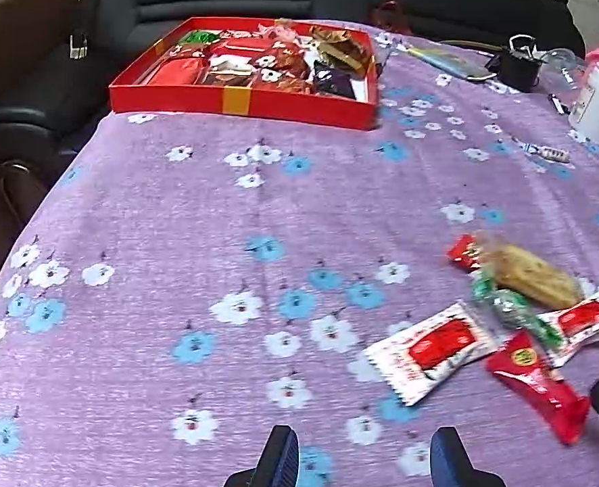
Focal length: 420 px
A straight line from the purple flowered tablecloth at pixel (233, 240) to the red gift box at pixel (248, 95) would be 0.169 metres long.
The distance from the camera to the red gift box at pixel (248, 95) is 0.369 metres.
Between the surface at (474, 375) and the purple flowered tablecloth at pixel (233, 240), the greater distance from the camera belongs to the purple flowered tablecloth at pixel (233, 240).
